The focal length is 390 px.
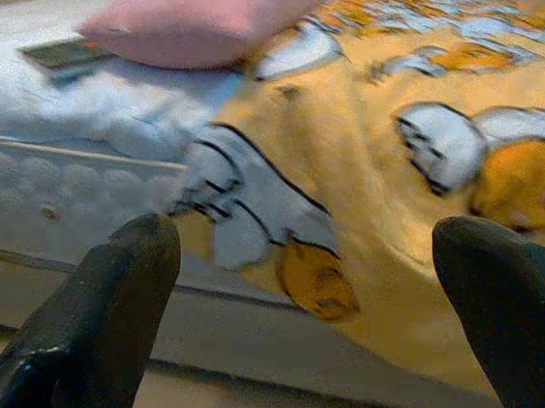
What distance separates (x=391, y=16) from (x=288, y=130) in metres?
0.626

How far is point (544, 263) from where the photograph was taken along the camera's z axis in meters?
0.071

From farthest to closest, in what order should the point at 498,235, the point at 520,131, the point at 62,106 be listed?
the point at 62,106 → the point at 520,131 → the point at 498,235

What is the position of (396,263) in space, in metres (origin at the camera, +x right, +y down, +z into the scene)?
(0.128, 0.062, 0.406)

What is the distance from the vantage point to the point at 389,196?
16.77 inches

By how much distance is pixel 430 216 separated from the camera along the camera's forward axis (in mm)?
432

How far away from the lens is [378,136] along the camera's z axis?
0.432m

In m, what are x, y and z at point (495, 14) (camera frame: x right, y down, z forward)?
(0.561, -0.477, 0.967)

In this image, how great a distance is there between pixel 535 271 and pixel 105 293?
2.92 inches

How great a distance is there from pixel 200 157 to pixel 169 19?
16.6 centimetres

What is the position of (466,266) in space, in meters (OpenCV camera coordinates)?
(0.043, 0.014, 0.087)

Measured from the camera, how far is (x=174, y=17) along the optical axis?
455 millimetres

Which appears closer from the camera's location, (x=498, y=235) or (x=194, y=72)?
(x=498, y=235)

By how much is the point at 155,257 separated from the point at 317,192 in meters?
0.375

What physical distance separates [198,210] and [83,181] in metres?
0.188

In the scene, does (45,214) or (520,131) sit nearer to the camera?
(520,131)

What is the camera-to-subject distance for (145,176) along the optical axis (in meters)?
0.526

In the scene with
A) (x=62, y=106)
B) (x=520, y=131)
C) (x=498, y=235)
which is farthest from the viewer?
(x=62, y=106)

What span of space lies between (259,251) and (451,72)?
34.4 centimetres

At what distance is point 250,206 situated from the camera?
48.3 centimetres

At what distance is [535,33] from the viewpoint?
706 millimetres

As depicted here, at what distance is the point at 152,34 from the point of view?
480mm

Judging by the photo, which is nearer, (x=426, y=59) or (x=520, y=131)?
(x=520, y=131)
